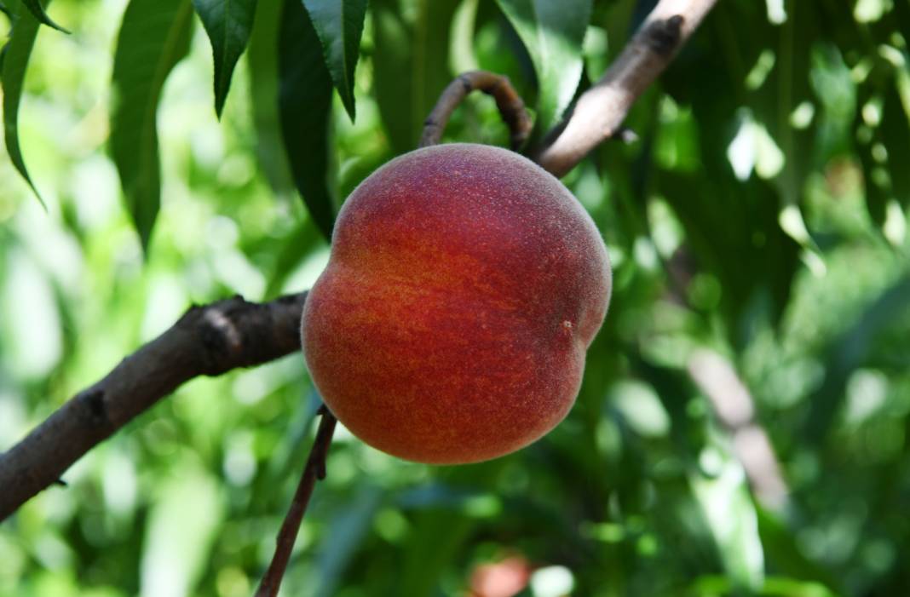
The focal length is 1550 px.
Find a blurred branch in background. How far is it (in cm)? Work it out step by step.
Position in the image: (740, 425)
Endpoints: (701, 348), (781, 507)
Span in pixels = sqrt((781 - 701)^2 + (507 - 348)^2) = 178 px
True span ≈ 10.4 cm
Depth = focal length * true span / span in pixels = 1550 * 10.4 / 178 = 90.6 cm
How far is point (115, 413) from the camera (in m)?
0.437
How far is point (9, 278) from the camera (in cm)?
73.7
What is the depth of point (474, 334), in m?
0.413
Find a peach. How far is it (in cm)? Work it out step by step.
Position in the image: (455, 305)
Endpoints: (389, 452), (523, 157)
Span in pixels = sqrt((523 - 389)^2 + (452 - 157)^2) = 324 px
True span ≈ 8.7 cm
Depth = focal length * true span / span in pixels = 1550 * 8.7 / 324 = 41.6 cm
